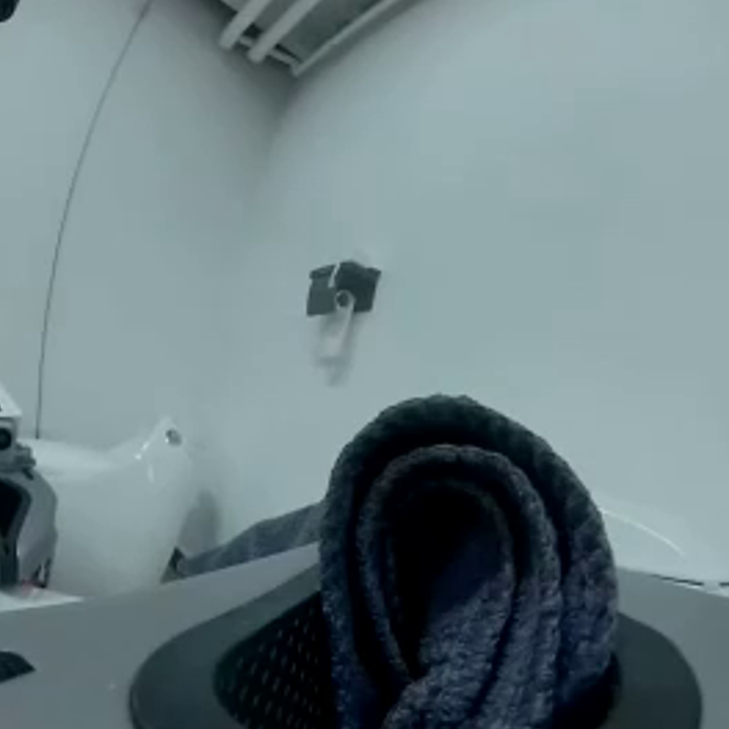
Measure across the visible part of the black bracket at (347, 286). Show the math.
Physical size ≈ 17.3 cm
Endpoints: (311, 289), (378, 285)
Size in the image = √((378 - 311)² + (289 - 285)²) = 67 px
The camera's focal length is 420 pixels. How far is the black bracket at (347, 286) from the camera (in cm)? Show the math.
Depth = focal length × physical size / size in the image = 420 × 17.3 / 67 = 108.4 cm
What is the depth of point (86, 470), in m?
0.921
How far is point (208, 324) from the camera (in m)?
1.798
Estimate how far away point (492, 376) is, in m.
0.761
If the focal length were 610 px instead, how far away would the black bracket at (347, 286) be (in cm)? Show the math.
Depth = focal length × physical size / size in the image = 610 × 17.3 / 67 = 157.5 cm
